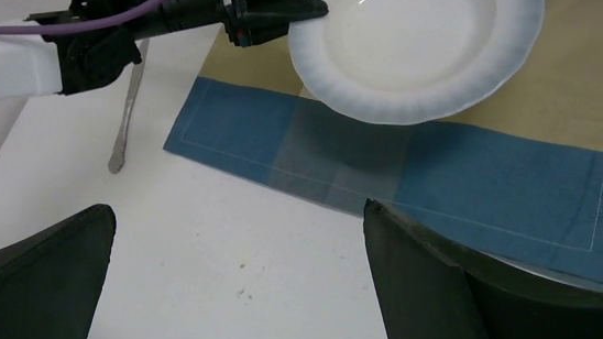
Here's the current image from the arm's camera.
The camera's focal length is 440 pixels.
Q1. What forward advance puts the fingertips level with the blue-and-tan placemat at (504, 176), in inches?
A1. 5.7

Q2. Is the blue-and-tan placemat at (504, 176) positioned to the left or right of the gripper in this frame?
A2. right

